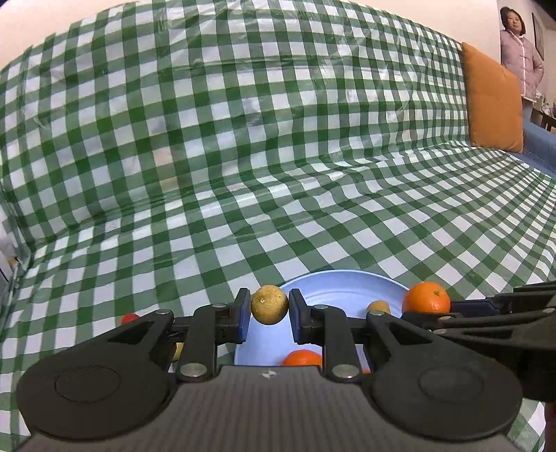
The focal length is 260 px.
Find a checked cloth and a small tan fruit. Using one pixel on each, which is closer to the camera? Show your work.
Checked cloth: at (243, 174), depth ≈ 51.1 cm
Small tan fruit: at (269, 304), depth ≈ 13.3 cm
Depths: 13.3 < 51.1
Answer: small tan fruit
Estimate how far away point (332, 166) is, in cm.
54.2
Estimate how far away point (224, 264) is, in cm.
33.0
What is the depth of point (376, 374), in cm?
5.5
